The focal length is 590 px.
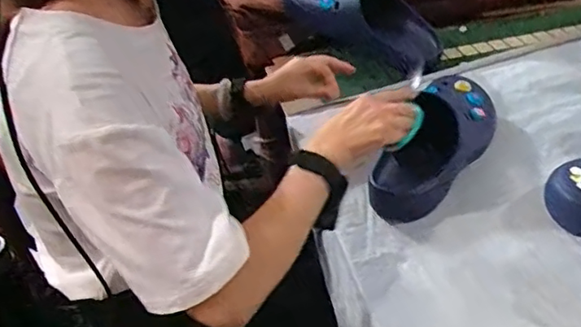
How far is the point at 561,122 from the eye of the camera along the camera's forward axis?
0.918m

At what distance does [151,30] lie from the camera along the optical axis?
25.58 inches

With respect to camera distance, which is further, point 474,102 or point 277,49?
point 277,49

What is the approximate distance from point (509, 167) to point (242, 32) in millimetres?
575

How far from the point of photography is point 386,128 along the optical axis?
666mm

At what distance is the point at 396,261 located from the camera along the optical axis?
700 mm

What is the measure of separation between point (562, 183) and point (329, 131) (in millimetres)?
293

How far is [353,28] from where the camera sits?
110.8cm

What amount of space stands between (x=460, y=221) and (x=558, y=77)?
455mm

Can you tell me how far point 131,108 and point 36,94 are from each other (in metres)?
0.087

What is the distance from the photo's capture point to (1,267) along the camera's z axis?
85.7cm

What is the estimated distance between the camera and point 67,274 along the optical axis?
28.63 inches

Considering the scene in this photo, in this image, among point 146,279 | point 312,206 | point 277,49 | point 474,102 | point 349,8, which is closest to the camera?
point 146,279

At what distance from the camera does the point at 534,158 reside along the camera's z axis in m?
0.848

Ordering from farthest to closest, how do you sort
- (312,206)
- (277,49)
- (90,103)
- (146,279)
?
(277,49)
(312,206)
(146,279)
(90,103)

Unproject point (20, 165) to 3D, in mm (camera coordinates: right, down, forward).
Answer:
(-273, 2, 599)

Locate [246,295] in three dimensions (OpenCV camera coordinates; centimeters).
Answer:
(-4.4, 13.2, 59.2)

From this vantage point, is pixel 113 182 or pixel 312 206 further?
pixel 312 206

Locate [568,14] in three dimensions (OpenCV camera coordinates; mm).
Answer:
(578, -311, 1233)

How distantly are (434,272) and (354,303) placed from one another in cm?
9.9

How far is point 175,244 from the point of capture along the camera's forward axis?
53.6 centimetres

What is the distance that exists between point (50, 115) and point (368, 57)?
0.766m

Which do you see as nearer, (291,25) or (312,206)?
(312,206)
